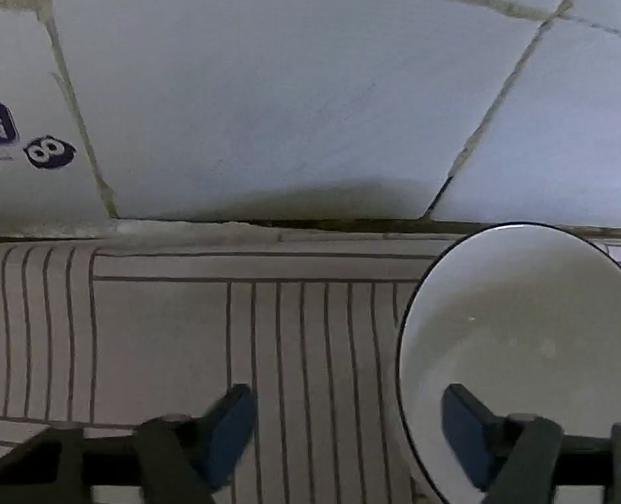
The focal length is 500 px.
the white tiled wall near column 305, row 89 to pixel column 215, row 244 dist (millimetres) ... 76
point-to-point distance pixel column 371, row 378–pixel column 499, row 6 (millimetres) ... 138
the white tiled wall near column 305, row 89 z-depth (millimetres) ... 147
camera range to pixel column 26, row 329 (millimetres) ... 168
camera depth of pixel column 499, row 6 (millimetres) ... 123
